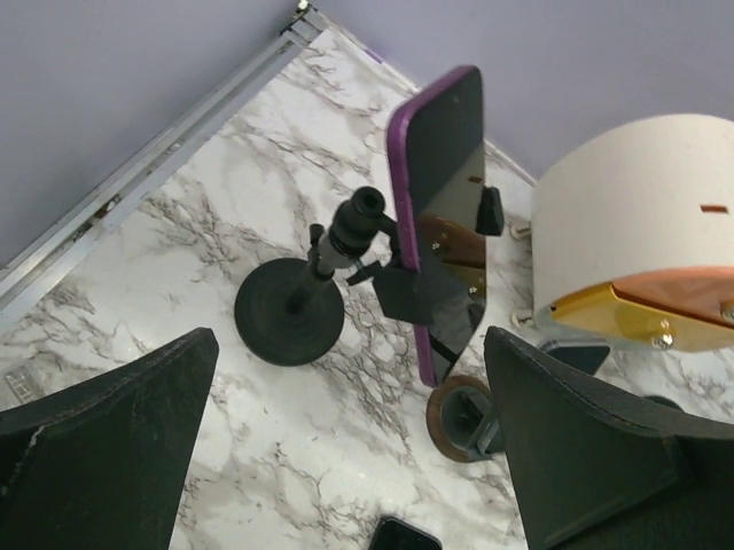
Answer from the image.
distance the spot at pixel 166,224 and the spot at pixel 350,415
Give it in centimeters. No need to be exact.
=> Just about 27 cm.
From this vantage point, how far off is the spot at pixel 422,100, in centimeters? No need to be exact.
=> It's 16 cm away.
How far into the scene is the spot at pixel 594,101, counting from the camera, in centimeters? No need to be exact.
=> The spot at pixel 594,101 sits about 54 cm away.
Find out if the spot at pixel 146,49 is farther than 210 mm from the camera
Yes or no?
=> yes
